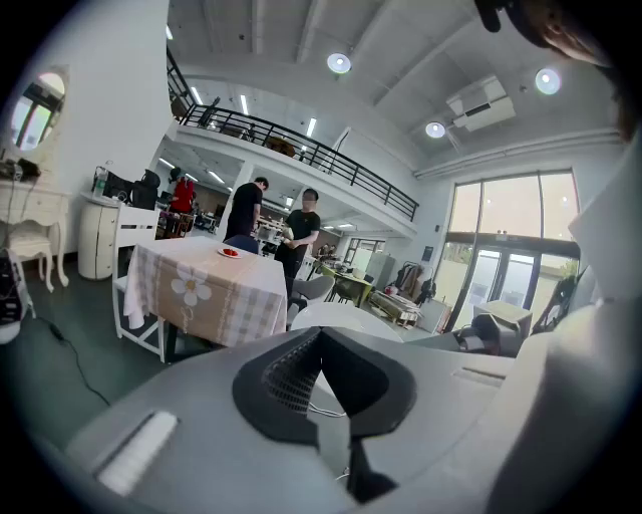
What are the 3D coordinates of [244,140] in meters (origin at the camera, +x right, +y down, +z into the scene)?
(-1.921, -2.900, 3.038)

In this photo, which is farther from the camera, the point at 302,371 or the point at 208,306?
the point at 208,306

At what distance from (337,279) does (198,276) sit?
5.353 ft

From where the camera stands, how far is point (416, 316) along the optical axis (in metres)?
3.09

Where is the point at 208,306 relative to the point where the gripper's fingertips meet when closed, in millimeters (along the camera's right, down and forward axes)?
(-450, 150, 390)

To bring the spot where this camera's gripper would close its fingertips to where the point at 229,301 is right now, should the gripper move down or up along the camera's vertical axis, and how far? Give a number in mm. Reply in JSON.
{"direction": "down", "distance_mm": 127}

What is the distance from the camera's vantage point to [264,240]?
348.3cm

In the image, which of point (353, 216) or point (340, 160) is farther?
point (353, 216)

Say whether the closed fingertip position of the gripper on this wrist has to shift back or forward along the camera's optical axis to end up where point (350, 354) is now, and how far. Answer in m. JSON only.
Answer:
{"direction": "back", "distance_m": 0.037}

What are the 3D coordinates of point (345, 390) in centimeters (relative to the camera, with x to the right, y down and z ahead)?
(1.5, 8.3, 7.5)

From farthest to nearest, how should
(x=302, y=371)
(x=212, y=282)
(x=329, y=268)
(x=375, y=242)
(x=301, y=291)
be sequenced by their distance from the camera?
(x=375, y=242) > (x=329, y=268) > (x=301, y=291) > (x=212, y=282) > (x=302, y=371)

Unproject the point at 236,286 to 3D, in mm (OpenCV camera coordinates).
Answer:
(-319, 119, 524)

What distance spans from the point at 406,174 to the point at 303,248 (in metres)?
4.96

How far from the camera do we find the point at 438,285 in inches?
139.83

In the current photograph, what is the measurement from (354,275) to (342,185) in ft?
8.10

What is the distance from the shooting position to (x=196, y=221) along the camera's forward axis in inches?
192.94

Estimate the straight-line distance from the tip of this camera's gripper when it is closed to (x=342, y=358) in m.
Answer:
0.03

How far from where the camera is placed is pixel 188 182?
1.71 m

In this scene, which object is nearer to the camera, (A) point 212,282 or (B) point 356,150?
(A) point 212,282

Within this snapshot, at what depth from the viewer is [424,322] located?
3166 mm

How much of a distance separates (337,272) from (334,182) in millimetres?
2505

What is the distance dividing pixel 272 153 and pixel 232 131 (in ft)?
4.50

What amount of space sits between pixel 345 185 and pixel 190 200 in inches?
130.49

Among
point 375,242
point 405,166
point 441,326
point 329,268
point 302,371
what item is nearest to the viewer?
point 302,371

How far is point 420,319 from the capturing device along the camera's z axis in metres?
3.20

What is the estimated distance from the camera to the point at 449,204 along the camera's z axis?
143.96 inches

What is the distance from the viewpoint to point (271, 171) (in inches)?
126.11
